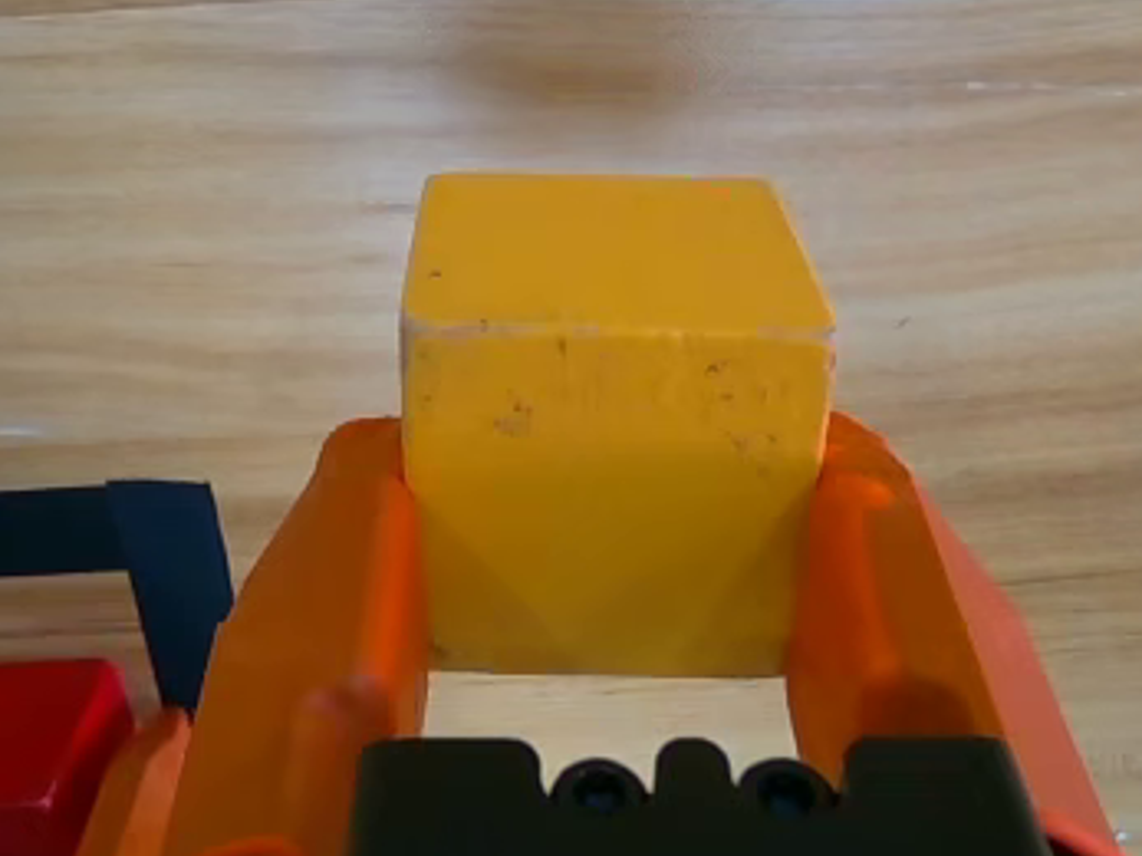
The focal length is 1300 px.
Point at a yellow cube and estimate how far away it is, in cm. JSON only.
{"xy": [617, 340], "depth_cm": 12.1}
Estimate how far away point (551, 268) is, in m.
0.130
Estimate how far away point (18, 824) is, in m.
0.227
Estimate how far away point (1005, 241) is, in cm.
22.0
